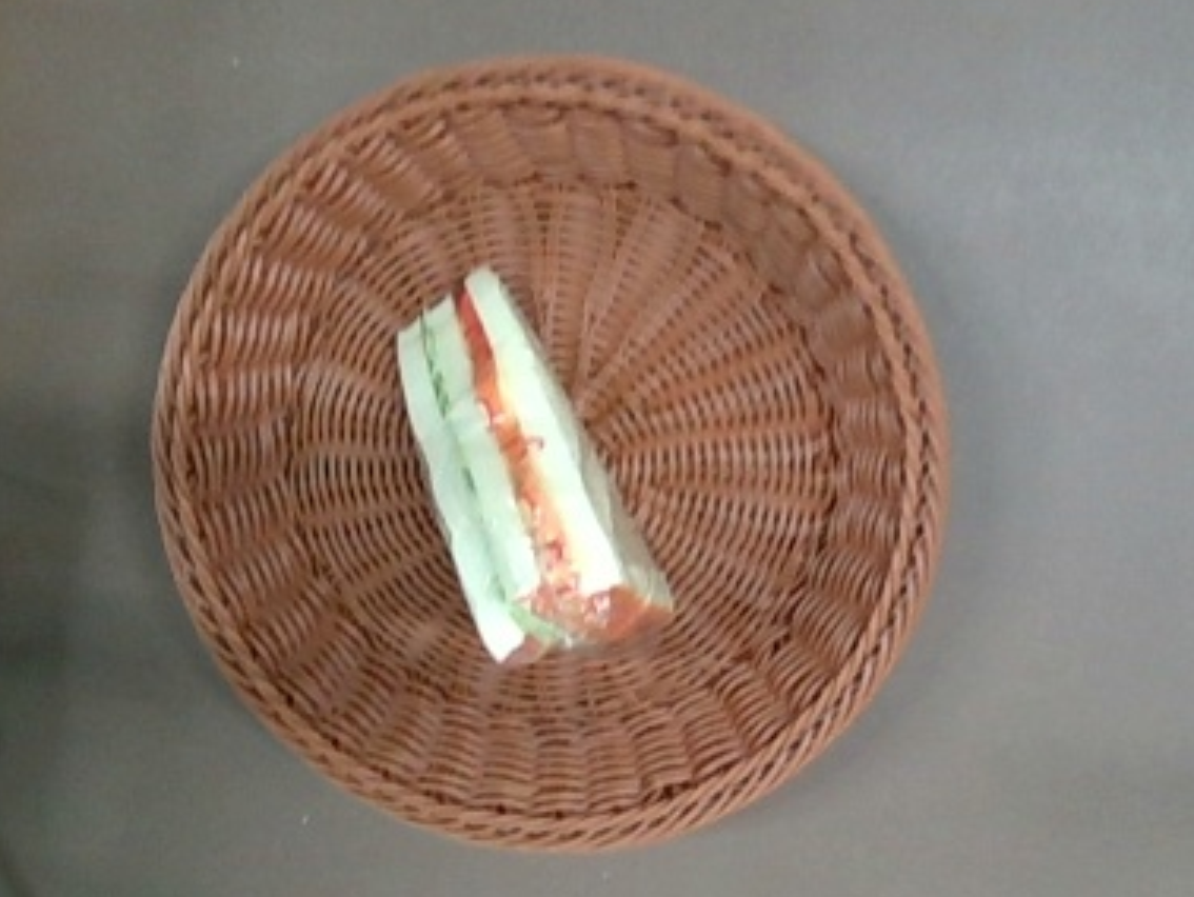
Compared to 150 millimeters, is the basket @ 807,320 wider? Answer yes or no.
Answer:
Yes.
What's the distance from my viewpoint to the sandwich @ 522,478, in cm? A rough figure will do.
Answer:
40 centimeters.
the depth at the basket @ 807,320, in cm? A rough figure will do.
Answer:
47 centimeters.
